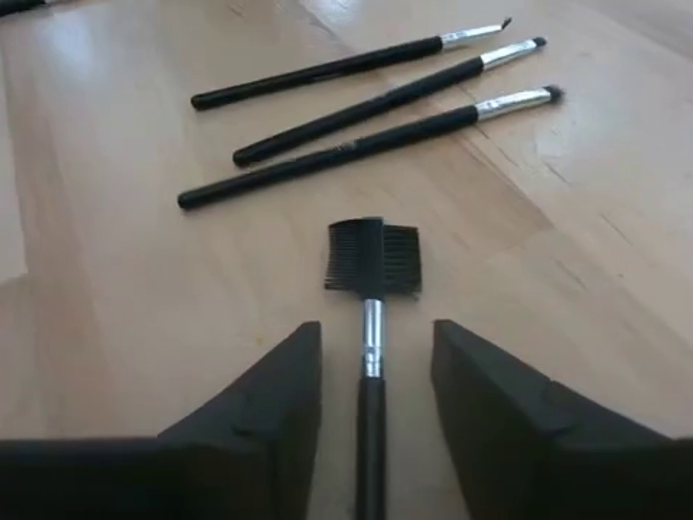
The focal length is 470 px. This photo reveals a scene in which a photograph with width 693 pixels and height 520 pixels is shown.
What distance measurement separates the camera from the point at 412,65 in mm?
187

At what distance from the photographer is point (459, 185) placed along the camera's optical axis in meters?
0.145

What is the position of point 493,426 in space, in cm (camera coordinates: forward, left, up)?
(7.6, -2.4, -2.7)

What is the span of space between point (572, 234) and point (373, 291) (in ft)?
0.193

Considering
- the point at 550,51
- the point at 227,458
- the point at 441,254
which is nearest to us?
the point at 227,458

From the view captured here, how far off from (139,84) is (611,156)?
17.7cm

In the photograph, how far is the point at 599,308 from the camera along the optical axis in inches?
4.58

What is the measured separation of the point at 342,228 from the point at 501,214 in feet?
0.153

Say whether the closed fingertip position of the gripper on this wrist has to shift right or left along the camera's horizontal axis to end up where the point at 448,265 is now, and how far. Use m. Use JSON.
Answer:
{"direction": "right", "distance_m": 0.019}

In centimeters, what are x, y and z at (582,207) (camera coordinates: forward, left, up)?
(13.7, -6.8, 1.5)

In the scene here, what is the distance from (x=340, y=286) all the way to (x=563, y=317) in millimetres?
56

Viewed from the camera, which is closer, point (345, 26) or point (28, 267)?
point (28, 267)

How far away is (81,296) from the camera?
0.418 feet

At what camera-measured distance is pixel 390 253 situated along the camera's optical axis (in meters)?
0.124

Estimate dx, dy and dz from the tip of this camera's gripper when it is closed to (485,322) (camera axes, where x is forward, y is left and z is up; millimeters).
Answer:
(6, -26, 4)

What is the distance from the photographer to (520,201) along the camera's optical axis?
0.139 m

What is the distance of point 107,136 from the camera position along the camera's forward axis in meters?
0.169

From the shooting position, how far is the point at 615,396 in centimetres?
10.3

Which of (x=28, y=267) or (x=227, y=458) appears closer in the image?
(x=227, y=458)

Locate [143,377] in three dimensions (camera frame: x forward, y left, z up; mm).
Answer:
(113, 49, -29)

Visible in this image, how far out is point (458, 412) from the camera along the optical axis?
0.090 m

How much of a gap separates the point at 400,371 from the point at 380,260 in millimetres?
29

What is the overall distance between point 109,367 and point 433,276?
85 mm

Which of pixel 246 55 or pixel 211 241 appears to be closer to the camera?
pixel 211 241

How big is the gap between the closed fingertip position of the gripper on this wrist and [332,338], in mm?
14

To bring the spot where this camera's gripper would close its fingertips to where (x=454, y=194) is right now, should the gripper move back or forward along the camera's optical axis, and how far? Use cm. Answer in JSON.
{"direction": "forward", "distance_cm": 3.4}

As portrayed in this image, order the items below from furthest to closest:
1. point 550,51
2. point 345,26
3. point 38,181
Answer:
point 345,26 → point 550,51 → point 38,181
